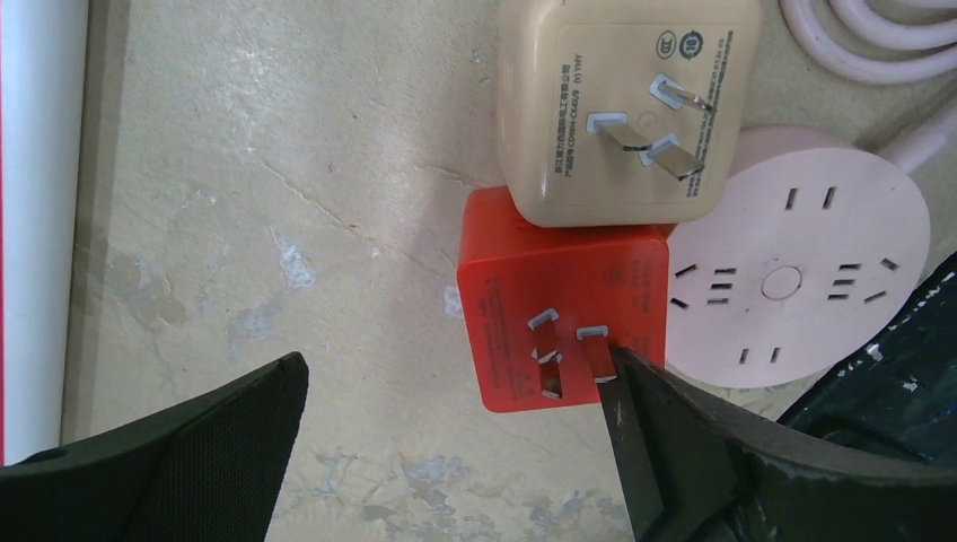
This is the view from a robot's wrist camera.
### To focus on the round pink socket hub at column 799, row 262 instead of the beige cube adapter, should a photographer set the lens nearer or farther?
farther

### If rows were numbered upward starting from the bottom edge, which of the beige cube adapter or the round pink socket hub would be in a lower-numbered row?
the round pink socket hub

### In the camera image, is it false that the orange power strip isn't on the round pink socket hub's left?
yes

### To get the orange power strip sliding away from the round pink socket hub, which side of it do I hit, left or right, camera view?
right

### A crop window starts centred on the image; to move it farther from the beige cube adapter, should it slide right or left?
left

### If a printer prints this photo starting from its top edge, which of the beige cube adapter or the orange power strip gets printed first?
the beige cube adapter

